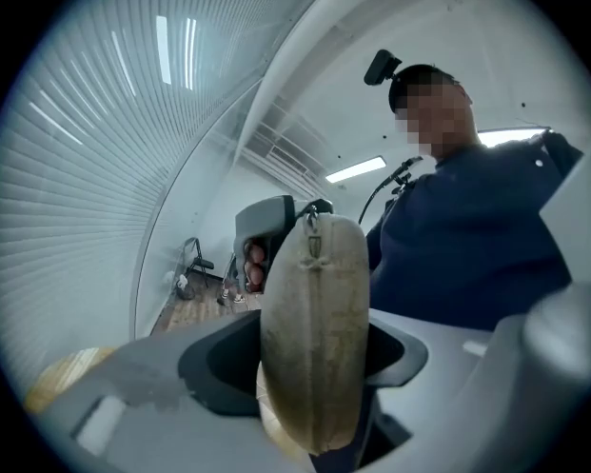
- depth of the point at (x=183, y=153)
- 0.63 m.
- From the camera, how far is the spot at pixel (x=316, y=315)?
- 0.07 m.
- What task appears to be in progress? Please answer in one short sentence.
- A person appears to be using a hand-held gripper to pick up or move a soft, zippered item.
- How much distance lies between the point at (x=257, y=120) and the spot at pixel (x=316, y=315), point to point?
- 2.88 m.
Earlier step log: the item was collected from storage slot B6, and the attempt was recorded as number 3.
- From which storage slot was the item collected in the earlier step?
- Slot B6
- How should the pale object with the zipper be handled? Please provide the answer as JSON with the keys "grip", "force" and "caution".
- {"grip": "hold the body of the object between both jaws", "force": "gentle but secure", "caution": "avoid snagging the zipper pull"}
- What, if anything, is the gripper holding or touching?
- A pale, worn, zippered pouch-like object
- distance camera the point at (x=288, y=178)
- 3.10 m.
